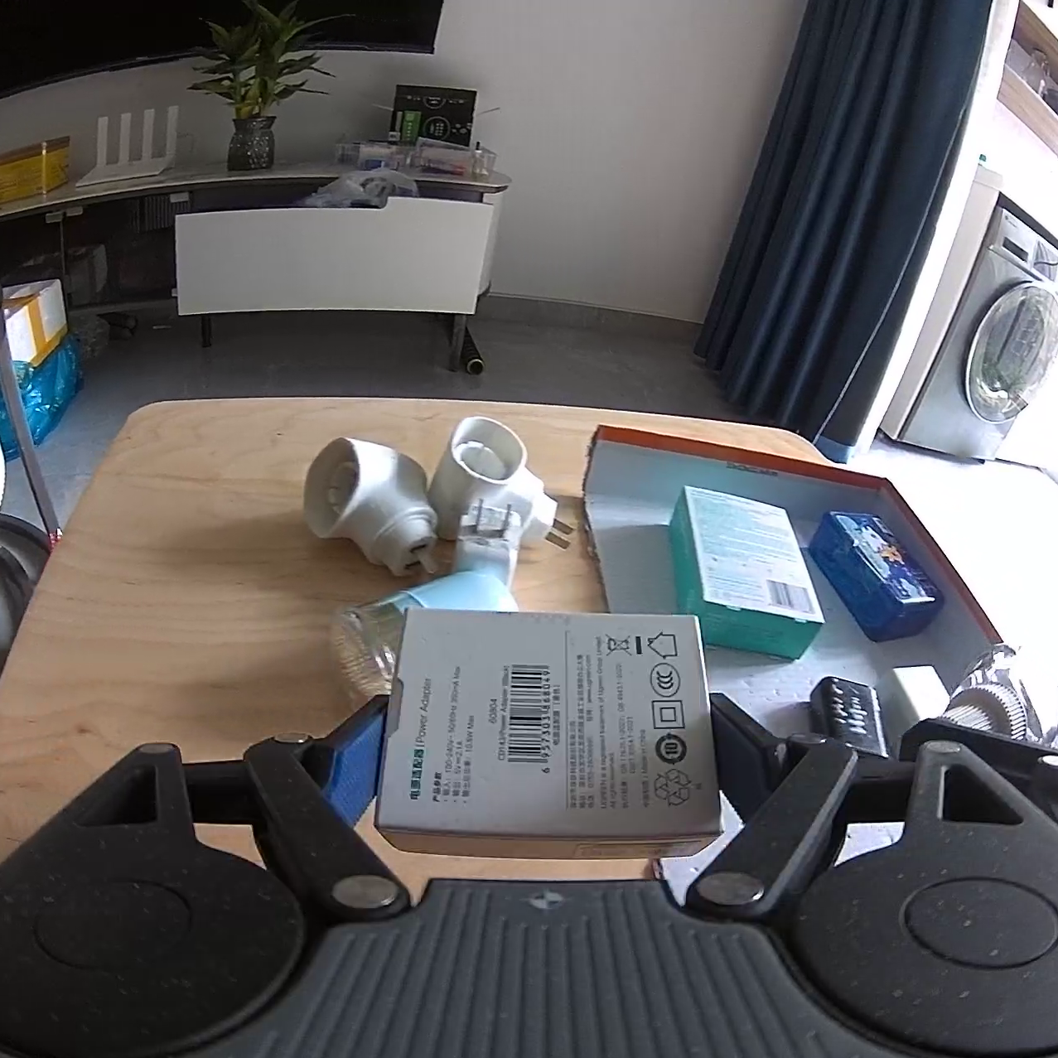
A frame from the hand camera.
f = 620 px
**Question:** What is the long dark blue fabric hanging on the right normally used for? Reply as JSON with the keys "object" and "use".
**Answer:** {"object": "curtain", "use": "covering a window or doorway to block light and give privacy"}

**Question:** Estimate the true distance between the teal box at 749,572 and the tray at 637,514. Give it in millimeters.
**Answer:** 90 millimeters.

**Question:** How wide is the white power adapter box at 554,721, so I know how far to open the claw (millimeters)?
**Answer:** 67 millimeters.

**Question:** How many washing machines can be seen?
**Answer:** One

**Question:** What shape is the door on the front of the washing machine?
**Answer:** Round

